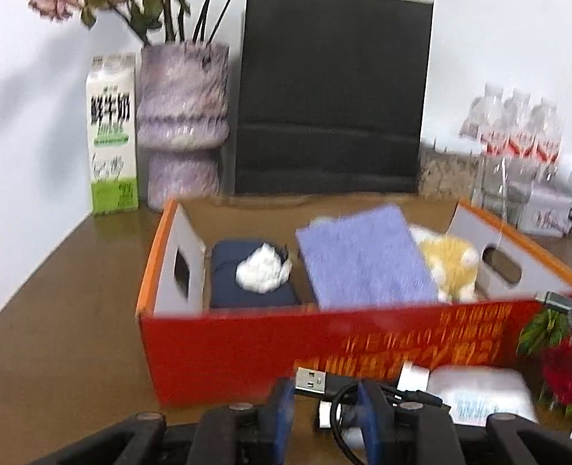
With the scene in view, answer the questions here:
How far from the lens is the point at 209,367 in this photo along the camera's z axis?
240mm

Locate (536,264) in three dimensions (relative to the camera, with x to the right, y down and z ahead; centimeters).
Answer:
(22.7, 2.4, 33.8)

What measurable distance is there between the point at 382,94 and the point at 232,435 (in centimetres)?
54.5

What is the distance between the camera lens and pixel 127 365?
290mm

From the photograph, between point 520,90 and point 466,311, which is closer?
point 466,311

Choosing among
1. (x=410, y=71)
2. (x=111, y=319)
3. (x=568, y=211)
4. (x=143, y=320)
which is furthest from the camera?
(x=568, y=211)

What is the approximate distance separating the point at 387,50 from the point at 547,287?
1.233ft

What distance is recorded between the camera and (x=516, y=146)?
64.7 cm

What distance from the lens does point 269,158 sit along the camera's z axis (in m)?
0.583

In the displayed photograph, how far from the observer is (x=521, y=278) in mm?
355

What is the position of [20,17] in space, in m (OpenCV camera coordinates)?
(-0.478, -0.394, 0.578)

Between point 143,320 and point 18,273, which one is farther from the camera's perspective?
point 18,273

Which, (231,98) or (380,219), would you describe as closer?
(380,219)

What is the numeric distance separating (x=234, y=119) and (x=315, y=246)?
325mm

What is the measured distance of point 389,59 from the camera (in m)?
0.536

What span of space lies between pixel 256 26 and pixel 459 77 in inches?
14.03

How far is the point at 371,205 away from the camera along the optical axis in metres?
0.463

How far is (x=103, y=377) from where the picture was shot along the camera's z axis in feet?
0.903

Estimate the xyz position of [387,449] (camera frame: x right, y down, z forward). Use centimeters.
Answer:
(2.3, 5.1, 8.9)

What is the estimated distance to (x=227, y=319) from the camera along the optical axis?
0.228 metres

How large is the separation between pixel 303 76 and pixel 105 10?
0.926ft

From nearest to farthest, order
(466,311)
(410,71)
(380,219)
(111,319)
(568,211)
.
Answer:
1. (466,311)
2. (111,319)
3. (380,219)
4. (410,71)
5. (568,211)

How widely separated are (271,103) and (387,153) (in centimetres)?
17.7
